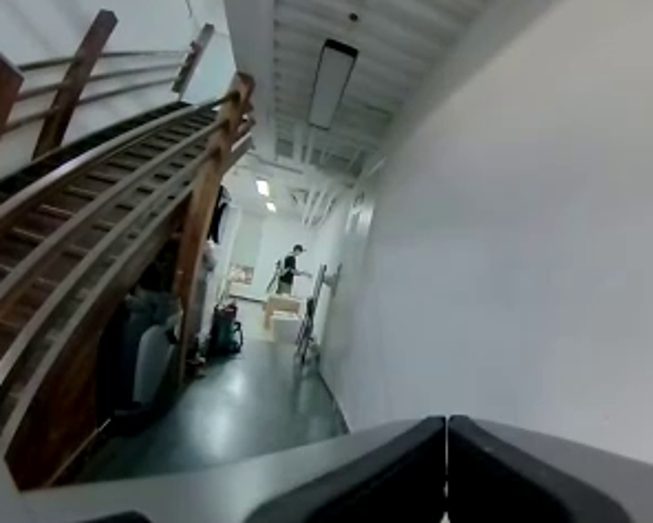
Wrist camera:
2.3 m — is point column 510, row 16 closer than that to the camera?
yes
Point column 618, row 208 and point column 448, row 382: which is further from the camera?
point column 448, row 382
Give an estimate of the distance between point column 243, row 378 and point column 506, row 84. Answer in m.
3.112
